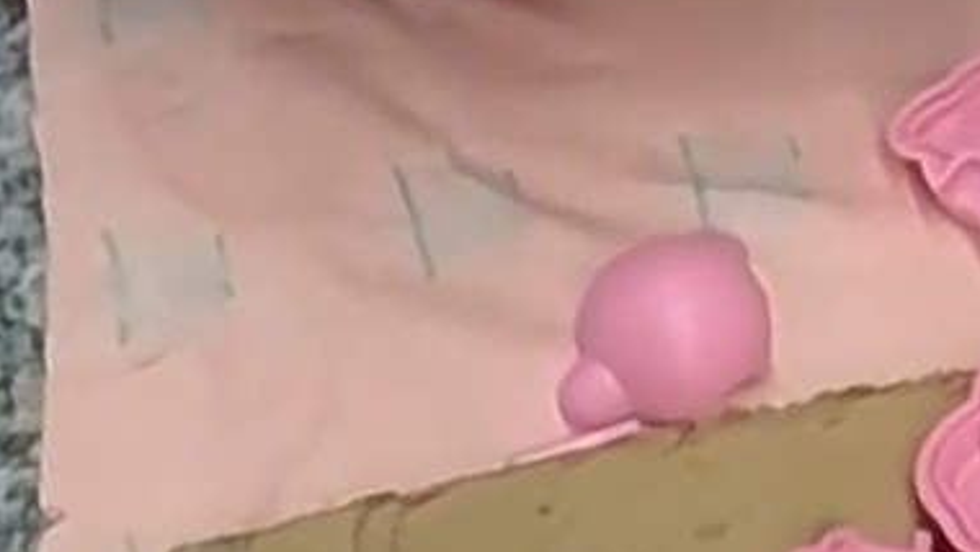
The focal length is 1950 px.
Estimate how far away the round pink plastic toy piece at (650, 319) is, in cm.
28.7
